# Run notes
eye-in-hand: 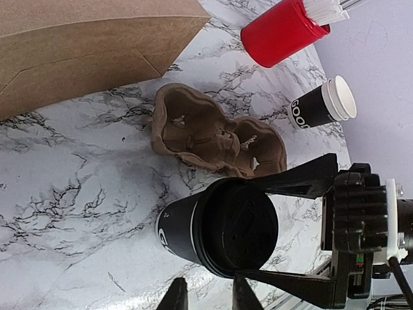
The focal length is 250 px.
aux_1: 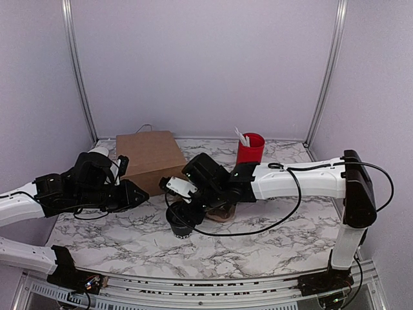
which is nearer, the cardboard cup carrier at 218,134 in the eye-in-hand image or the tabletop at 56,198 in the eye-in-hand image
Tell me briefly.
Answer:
The tabletop, by the look of it.
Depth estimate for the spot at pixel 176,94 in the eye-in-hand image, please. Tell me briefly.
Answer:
Depth: 11.4 inches.
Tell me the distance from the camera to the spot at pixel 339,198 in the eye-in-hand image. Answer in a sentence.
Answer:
It's roughly 3.8 inches from the lens.
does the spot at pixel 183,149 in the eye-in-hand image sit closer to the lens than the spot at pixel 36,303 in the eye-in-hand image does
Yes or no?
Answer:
no
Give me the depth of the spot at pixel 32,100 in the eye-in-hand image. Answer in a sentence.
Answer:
I'd say 7.9 inches.
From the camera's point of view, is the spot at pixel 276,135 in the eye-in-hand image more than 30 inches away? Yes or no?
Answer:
no
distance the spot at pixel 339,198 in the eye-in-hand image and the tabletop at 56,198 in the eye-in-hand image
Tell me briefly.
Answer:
9.4 inches
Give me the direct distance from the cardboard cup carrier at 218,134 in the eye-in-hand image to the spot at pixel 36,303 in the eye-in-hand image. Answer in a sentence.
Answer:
My estimate is 11.2 inches.
